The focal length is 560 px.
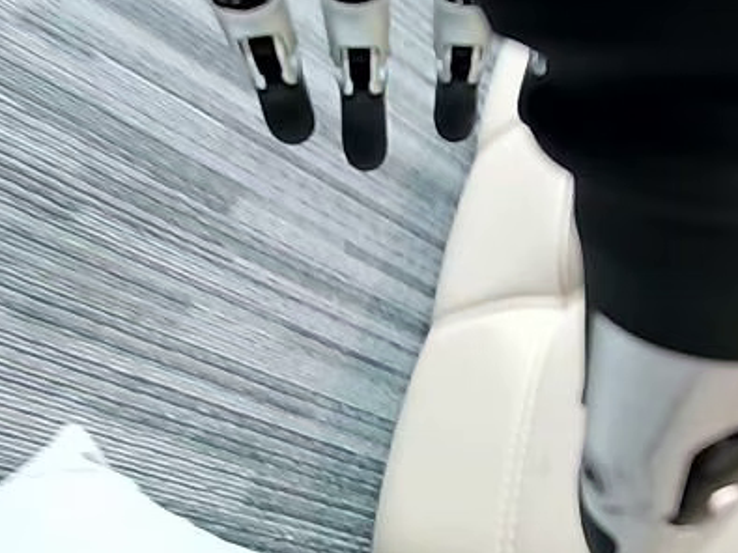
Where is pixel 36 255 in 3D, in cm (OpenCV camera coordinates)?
(-22.2, -1.5, 40.0)

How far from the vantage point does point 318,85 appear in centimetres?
56.9

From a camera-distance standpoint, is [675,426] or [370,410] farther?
[370,410]

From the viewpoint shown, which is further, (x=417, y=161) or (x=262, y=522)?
(x=417, y=161)

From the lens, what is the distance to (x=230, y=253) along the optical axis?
0.472 m

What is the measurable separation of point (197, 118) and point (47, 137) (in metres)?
0.114

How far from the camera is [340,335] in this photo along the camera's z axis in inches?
19.88

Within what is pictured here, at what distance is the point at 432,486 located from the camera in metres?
0.382

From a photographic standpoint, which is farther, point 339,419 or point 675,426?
point 339,419

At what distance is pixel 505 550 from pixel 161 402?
0.837 ft

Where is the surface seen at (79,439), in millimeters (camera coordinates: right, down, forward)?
(-181, 102, 377)

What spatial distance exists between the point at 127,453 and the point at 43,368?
0.077 metres

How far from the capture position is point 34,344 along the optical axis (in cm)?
38.6

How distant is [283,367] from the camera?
1.545 ft

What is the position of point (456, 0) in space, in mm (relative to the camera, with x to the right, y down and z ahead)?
(21, -66, 130)

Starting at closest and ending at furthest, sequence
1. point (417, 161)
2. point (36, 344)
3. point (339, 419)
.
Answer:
1. point (36, 344)
2. point (339, 419)
3. point (417, 161)

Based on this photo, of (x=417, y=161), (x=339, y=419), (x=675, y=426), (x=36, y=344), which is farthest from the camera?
(x=417, y=161)

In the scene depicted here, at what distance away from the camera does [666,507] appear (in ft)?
0.257

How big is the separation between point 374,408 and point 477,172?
244 mm

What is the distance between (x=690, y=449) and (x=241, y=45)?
0.445 ft

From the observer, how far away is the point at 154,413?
412 millimetres

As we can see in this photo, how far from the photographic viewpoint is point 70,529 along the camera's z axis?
28.5cm

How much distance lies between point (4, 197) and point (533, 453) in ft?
1.240
